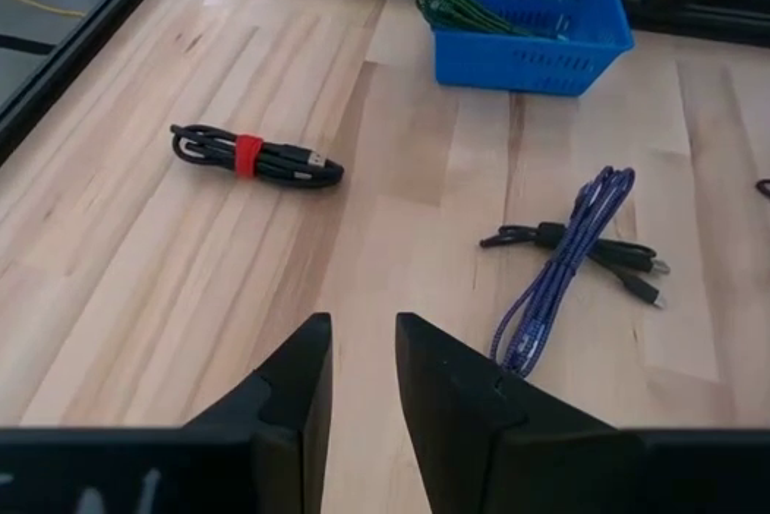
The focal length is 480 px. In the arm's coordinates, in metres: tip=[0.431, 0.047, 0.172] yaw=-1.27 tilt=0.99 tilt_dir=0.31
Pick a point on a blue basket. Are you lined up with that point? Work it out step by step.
Blue basket: pixel (483, 60)
Spot straight below the gripper: (346, 487)
Offset right in the picture ≈ 0.117 m
Offset up in the picture ≈ 0.303 m
Picture right, in the arm's axes = (cos(yaw), sin(yaw)) = (cos(-1.27), sin(-1.27)) = (0.296, -0.955)
Picture up, in the arm's axes = (-sin(yaw), cos(yaw)) = (0.955, 0.296)
Move = offset right × picture right + offset up × picture up = 0.117 × (0.296, -0.955) + 0.303 × (0.955, 0.296) = (0.324, -0.022) m
New position = tip + move = (0.431, 0.047) + (0.324, -0.022) = (0.755, 0.025) m
Distance to move = √(0.324² + (-0.022)²) = 0.325 m
Lined up (within 0.02 m)? 0.325 ≥ 0.02, so no
